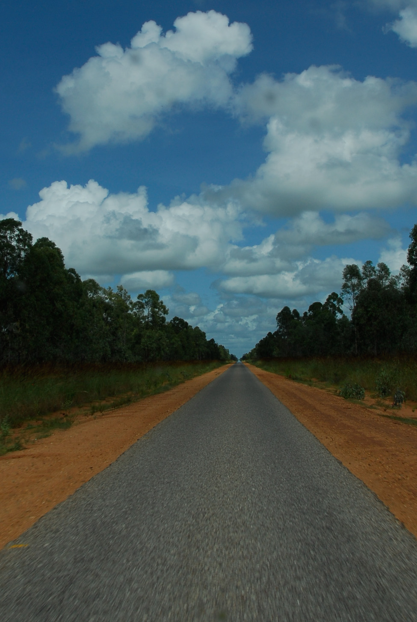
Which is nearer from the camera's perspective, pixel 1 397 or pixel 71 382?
pixel 1 397

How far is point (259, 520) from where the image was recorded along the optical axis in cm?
559

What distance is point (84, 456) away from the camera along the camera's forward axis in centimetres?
957

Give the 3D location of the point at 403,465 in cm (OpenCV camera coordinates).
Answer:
(272, 212, 846)

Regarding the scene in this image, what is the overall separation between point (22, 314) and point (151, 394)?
505 inches

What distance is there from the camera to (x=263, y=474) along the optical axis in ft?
25.4

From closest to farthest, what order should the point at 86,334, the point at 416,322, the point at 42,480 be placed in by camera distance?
the point at 42,480
the point at 86,334
the point at 416,322

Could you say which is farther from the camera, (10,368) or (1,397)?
(10,368)

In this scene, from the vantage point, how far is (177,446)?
1026 centimetres

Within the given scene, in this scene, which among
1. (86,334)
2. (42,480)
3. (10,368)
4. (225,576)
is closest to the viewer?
(225,576)

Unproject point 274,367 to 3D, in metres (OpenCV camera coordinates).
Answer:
(9.10, 7.64, 81.82)

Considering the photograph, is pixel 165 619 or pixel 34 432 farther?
pixel 34 432

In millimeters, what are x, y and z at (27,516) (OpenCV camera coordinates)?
(-1800, 2008, 5845)

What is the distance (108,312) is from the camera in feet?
214

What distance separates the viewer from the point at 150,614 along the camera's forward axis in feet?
11.7

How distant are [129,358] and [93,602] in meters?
59.5

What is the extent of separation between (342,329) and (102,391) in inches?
2438

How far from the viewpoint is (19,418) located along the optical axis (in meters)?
15.2

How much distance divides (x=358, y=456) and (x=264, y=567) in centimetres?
537

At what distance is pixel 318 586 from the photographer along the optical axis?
4.01 m

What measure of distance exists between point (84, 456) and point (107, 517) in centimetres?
400

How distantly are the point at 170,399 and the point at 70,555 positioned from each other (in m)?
18.8

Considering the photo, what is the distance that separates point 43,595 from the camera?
12.7 ft
